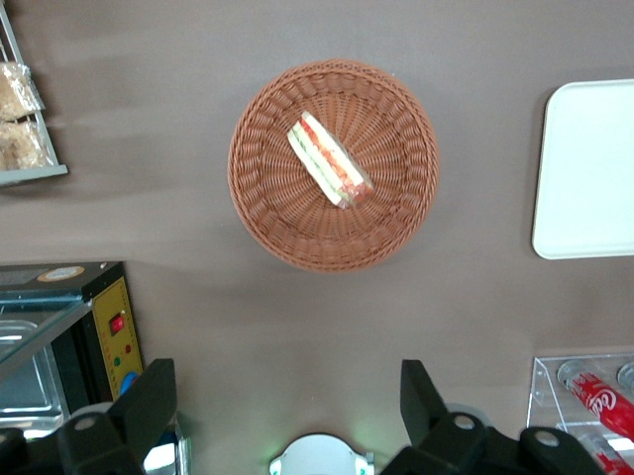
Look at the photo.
Check whether the distance from the camera to the spot at 260,139 exceeds 30 inches. True or false? False.
What's the camera depth reading for the spot at 86,275? 22.1 inches.
At what distance from the camera does the spot at 315,401 appear? 27.7 inches.
I want to know how far the spot at 333,95 is from the camera. 21.4 inches.
